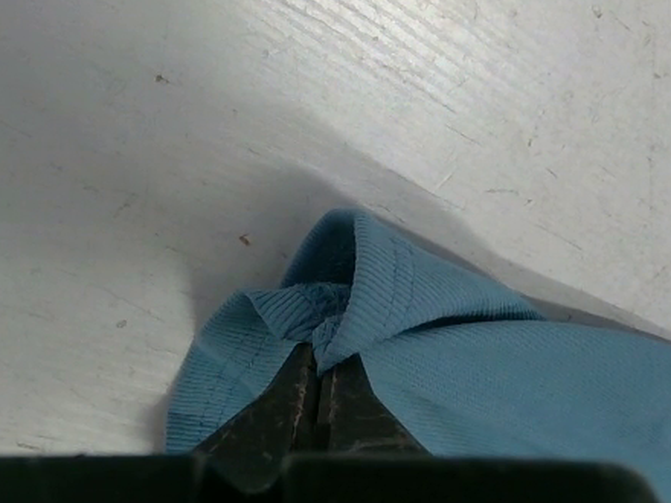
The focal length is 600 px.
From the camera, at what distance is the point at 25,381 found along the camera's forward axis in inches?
6.80

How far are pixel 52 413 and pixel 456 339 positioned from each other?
12.6cm

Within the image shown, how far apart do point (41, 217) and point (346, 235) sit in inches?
3.13

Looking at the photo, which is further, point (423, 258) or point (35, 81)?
point (423, 258)

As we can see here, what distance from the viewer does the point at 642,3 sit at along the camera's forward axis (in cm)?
16.6

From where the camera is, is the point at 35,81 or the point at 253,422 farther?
the point at 35,81

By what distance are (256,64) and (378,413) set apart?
9.5cm

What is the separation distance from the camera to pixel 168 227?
16.3 centimetres

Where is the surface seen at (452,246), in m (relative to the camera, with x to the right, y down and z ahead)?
(0.036, -0.001, 0.186)

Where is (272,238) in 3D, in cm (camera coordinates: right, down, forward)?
(-1.8, -0.3, 17.1)

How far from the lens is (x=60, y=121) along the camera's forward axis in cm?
14.6

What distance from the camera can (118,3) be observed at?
0.139m

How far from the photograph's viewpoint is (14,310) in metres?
0.163

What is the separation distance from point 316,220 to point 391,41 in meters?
0.051

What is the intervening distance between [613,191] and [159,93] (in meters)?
0.140

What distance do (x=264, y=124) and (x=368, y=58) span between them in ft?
0.103

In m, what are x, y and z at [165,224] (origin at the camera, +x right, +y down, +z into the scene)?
(-0.046, -0.007, 0.163)

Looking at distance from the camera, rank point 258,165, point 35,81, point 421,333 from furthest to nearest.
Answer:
point 421,333, point 258,165, point 35,81

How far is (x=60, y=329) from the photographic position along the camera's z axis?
16.8 cm

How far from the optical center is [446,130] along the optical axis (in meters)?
0.169

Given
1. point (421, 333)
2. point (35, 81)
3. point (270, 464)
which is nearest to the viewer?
point (270, 464)

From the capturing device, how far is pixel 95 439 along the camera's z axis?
187 mm

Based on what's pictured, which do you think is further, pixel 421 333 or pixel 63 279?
pixel 421 333
